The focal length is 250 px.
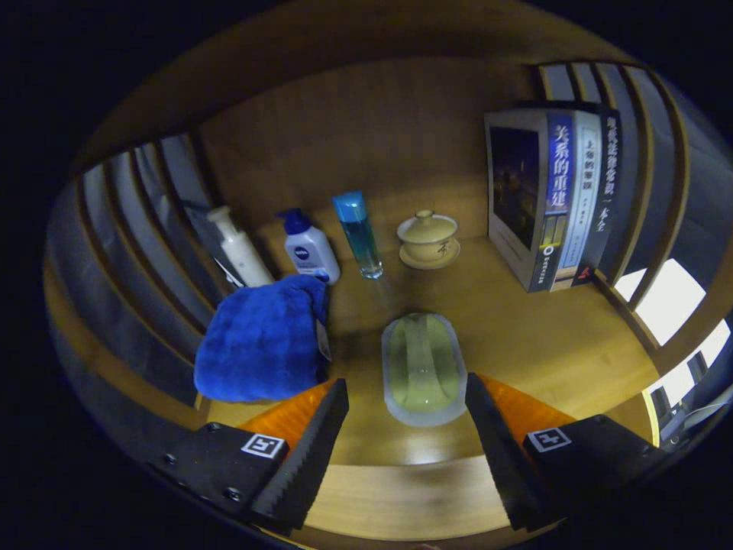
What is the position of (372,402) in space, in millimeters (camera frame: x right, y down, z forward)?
(2, 142, 216)

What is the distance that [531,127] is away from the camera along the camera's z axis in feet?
0.531

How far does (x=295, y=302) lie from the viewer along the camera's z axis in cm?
27.0

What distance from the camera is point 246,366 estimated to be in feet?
0.718

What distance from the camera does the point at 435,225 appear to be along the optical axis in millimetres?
332

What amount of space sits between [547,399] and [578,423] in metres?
0.154

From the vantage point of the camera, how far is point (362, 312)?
1.077ft

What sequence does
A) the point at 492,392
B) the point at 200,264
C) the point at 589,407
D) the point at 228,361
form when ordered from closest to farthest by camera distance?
the point at 492,392, the point at 589,407, the point at 228,361, the point at 200,264

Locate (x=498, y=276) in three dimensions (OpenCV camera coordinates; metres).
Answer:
(0.183, 0.002, 0.316)

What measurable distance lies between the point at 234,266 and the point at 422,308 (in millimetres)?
301

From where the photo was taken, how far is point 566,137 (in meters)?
0.137

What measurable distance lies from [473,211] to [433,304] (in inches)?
8.11

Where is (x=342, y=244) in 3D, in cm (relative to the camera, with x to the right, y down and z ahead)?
(-4.3, -6.2, 43.4)

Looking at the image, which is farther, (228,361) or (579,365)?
(228,361)

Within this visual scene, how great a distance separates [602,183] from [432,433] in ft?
1.091

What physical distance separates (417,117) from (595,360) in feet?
1.378

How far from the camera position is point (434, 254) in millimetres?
341

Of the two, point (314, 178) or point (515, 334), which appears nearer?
point (515, 334)

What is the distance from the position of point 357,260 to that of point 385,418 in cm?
25.2

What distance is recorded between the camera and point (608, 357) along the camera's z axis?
0.512 ft

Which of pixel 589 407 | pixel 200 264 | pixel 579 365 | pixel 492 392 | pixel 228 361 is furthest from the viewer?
pixel 200 264

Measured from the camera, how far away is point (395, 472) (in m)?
0.147

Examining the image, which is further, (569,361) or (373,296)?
(373,296)
